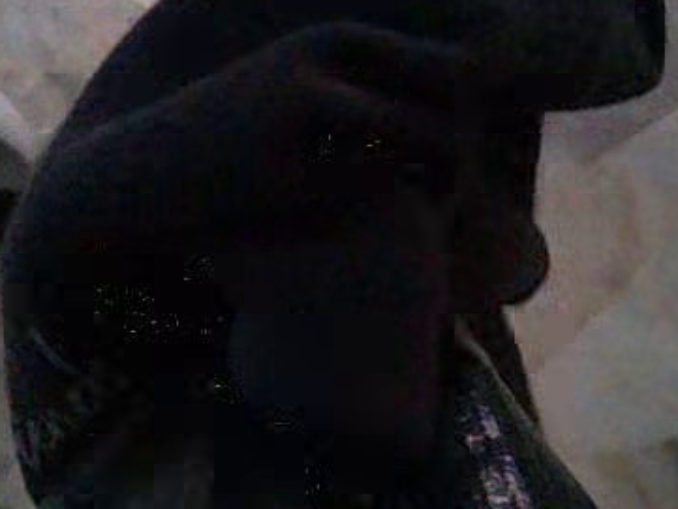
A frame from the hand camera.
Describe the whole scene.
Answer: A very dark, rounded shape fills most of the view, with a few speckled patches on it and a mottled strip at the lower right. Behind it is a pale, blotchy background. The picture is dim and blurry, so it's hard to tell what the dark shape is.
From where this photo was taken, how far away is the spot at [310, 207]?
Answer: 6.2 centimetres
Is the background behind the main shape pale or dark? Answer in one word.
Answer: Pale
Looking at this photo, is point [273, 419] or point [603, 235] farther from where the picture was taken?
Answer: point [603, 235]
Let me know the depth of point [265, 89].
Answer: 6.1 centimetres
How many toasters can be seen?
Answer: There are no toasters in view.
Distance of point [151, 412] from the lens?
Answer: 7.1 centimetres
